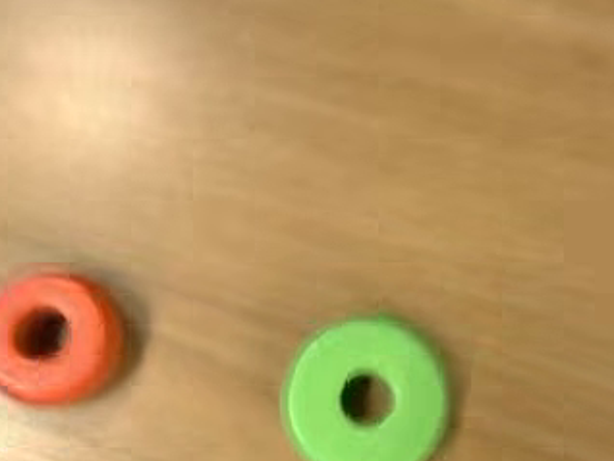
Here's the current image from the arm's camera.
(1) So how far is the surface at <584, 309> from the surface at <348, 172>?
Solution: 9.5cm
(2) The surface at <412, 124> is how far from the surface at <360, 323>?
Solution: 7.9cm
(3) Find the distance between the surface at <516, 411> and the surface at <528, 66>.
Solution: 12.5cm
